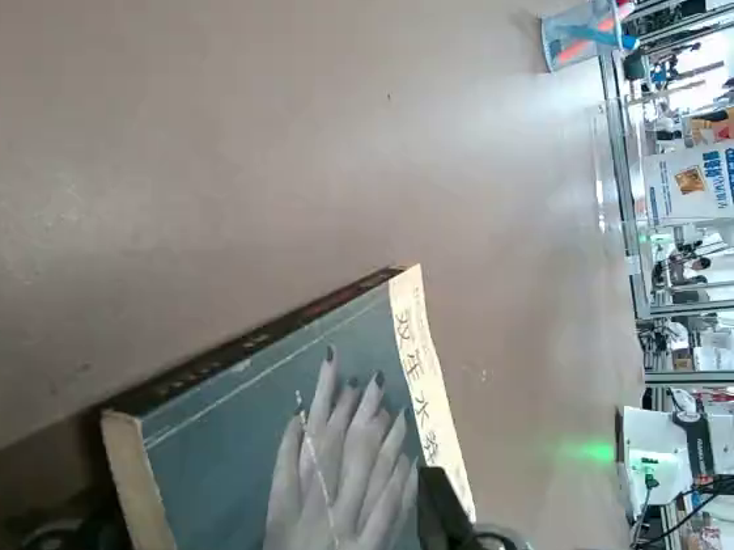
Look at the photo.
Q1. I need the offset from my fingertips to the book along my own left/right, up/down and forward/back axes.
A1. 8mm left; 7mm up; 2mm back

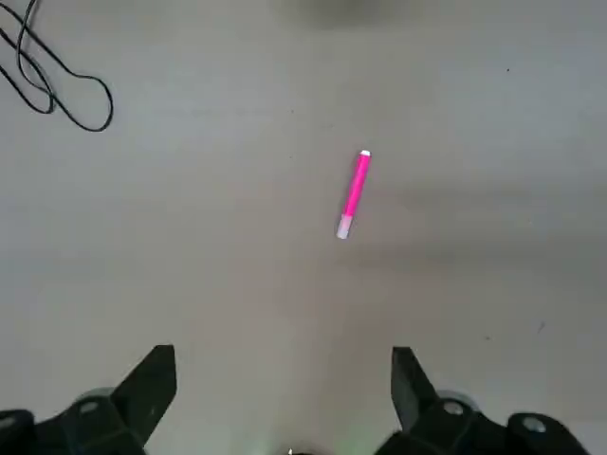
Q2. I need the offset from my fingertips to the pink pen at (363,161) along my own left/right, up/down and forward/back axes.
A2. 85mm right; 104mm up; 388mm forward

